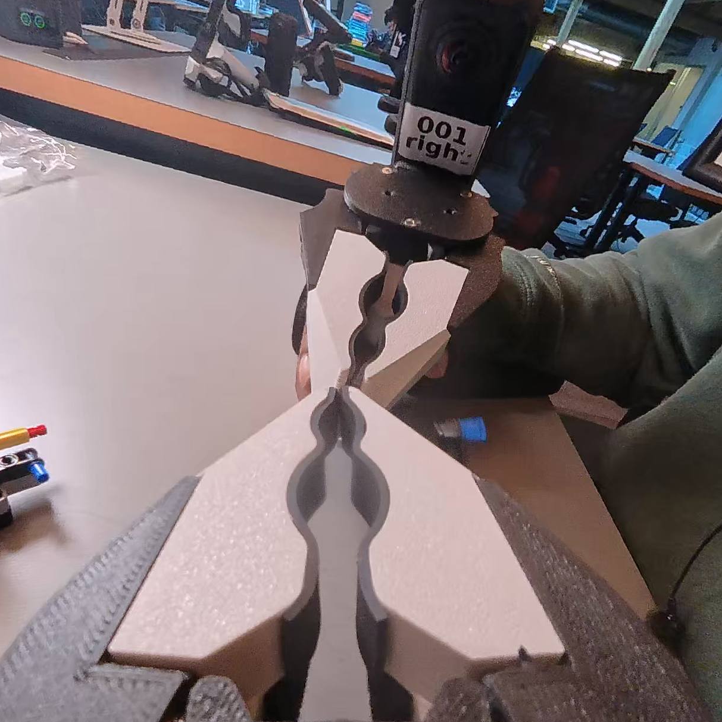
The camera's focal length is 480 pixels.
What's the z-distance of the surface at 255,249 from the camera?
49 cm

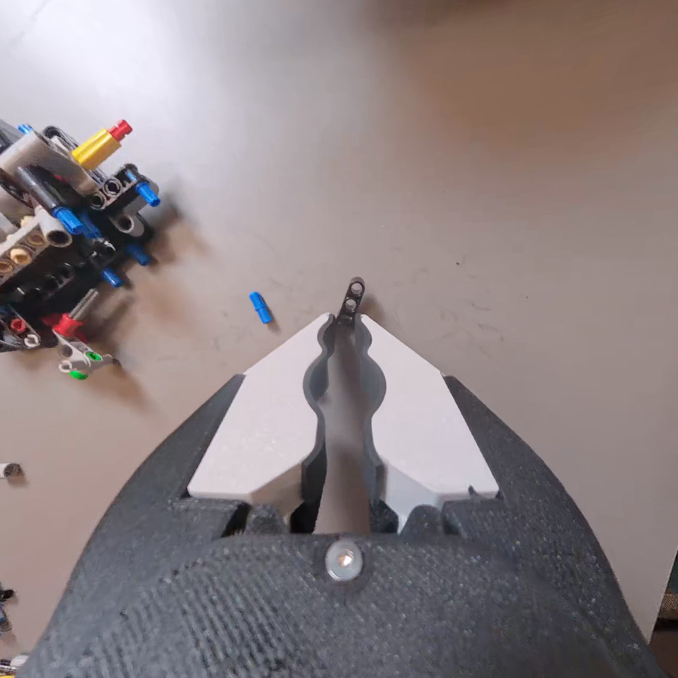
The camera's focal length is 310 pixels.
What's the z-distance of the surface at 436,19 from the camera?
14 cm

